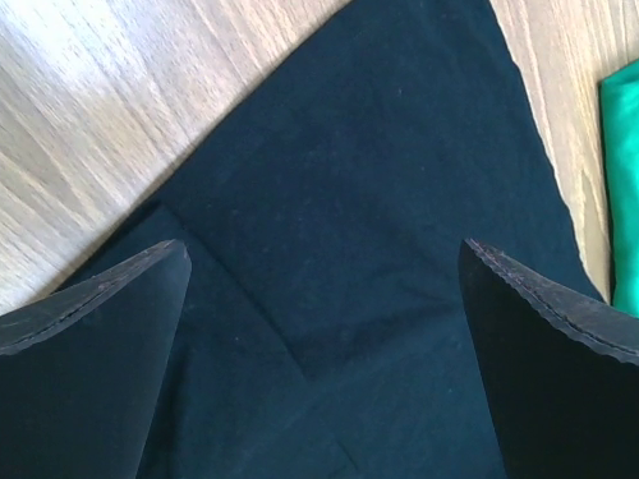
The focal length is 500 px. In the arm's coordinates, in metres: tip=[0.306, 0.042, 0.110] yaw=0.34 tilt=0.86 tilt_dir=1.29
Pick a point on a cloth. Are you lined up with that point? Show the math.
Cloth: at (322, 374)
Spot straight below the gripper: (211, 193)
Offset right in the picture ≈ 0.060 m
Offset up in the picture ≈ -0.117 m
Picture right, in the arm's axes = (cos(yaw), sin(yaw)) = (cos(0.34), sin(0.34)) = (0.943, 0.333)
Picture up, in the arm's axes = (-sin(yaw), cos(yaw)) = (-0.333, 0.943)
Move = offset right * picture right + offset up * picture up = 0.060 * (0.943, 0.333) + (-0.117) * (-0.333, 0.943) = (0.096, -0.090) m
Target = tip + move = (0.306, 0.042) + (0.096, -0.090) = (0.402, -0.048) m
Length of the move = sqrt(0.096^2 + (-0.090)^2) = 0.132 m
Lined up (within 0.02 m)? 0.132 >= 0.02, so no
